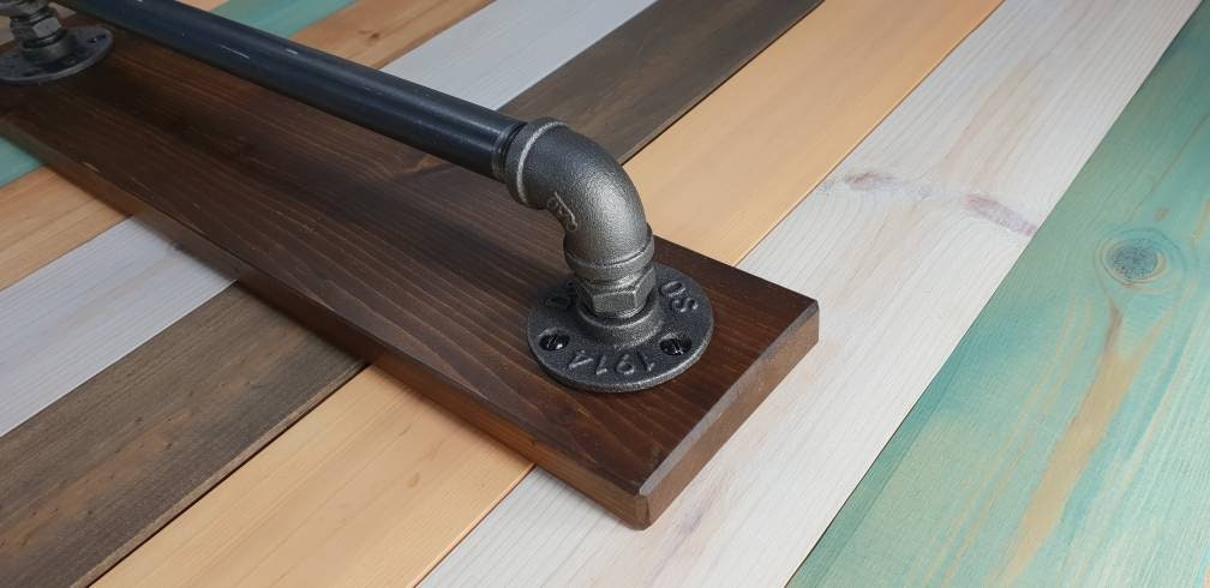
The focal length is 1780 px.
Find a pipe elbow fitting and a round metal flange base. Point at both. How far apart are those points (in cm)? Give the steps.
Pipe elbow fitting: at (587, 213), depth ≈ 67.1 cm
Round metal flange base: at (622, 357), depth ≈ 70.1 cm
Difference in the image plane ≈ 5.7 cm
Depth difference = 70.1 − 67.1 = 3.0 cm
Total distance = √(difference in the image plane² + depth difference²) = √(5.7² + 3.0²) = 6.4 cm
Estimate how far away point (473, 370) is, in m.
0.711
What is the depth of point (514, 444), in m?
0.706
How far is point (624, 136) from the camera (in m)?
0.868
